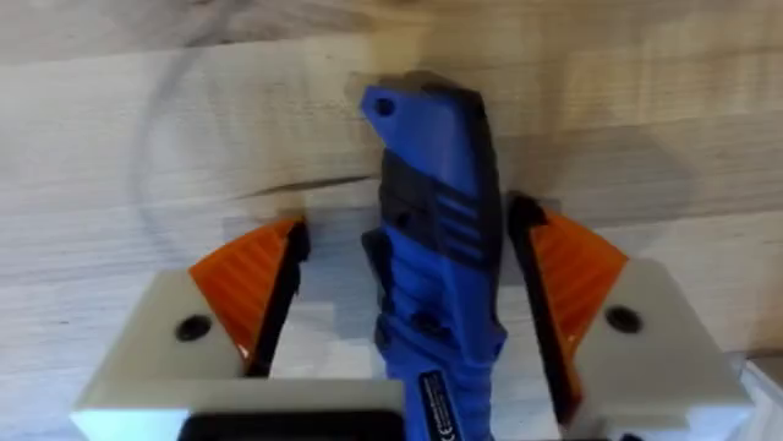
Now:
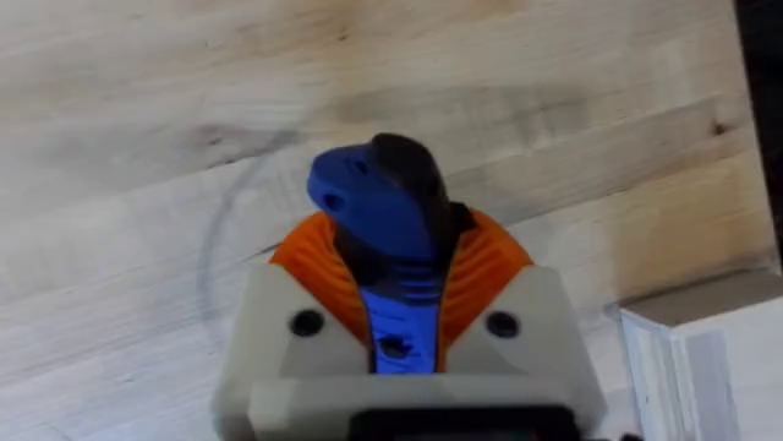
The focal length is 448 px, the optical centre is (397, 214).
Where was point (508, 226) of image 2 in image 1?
[635, 224]
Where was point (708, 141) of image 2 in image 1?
out of view
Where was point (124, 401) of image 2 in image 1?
[57, 348]
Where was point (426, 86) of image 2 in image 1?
out of view
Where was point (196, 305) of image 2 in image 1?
[160, 248]
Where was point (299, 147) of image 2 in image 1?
[344, 36]
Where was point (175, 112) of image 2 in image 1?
out of view
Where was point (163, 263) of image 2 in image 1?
[115, 180]
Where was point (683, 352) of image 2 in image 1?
out of view
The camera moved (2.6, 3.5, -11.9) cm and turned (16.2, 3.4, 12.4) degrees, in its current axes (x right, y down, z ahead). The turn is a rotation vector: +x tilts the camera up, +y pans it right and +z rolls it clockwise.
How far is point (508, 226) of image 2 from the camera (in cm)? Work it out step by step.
In image 1: (635, 224)
Lens distortion: small
With the camera's turn undone = (635, 224) rotated by (-16.2, -3.4, -12.4) degrees = (619, 302)
Shift in x = 619 − 508 = 111 px
Pixels from centre = 619 − 397 = 222 px
Depth = (focal length × move right − pixels from centre × move ahead) ÷ shift = (448 × 2.6 − 222 × (-11.9)) ÷ 111 = (1164.8 − (-2641.8)) ÷ 111 = 3806.6 ÷ 111 = 34.3 cm
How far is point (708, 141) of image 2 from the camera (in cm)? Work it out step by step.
In image 1: out of view, so can't triangulate
Depth ≈ 37.2 cm
